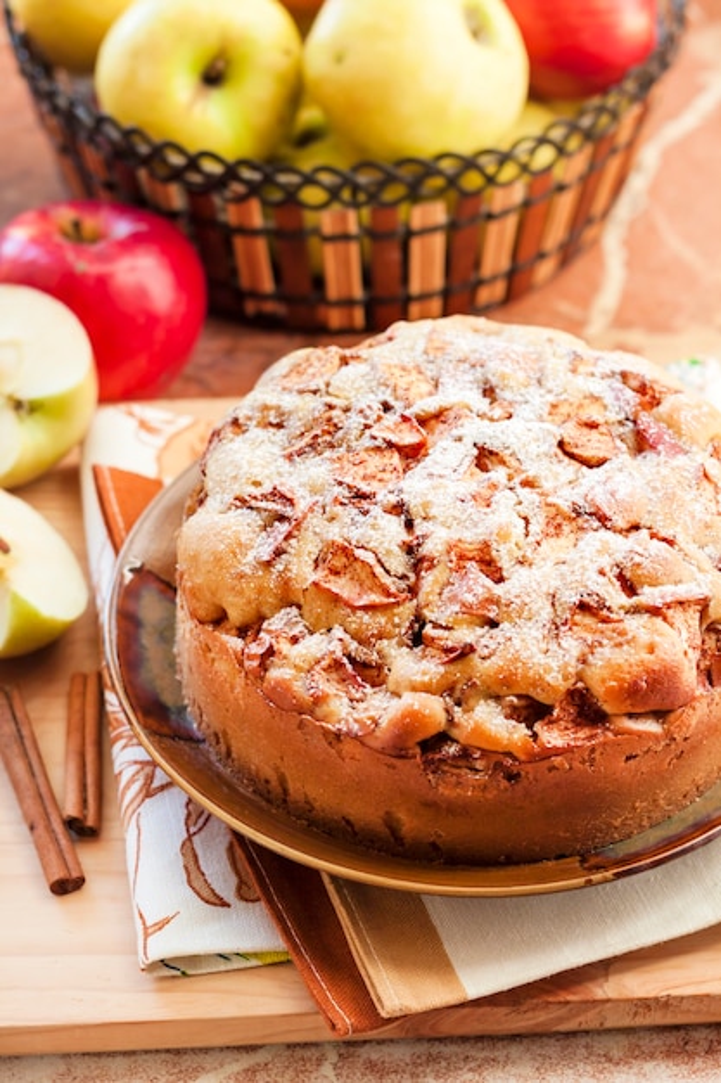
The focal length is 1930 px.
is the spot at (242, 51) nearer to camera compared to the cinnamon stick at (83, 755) Nope
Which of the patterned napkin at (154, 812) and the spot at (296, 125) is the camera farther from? The spot at (296, 125) sits farther back.
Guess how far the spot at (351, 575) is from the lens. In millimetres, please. Its depth is about 655 millimetres.
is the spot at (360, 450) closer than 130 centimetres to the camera Yep
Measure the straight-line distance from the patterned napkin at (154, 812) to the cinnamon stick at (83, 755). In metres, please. Straight line: 0.05 metres.
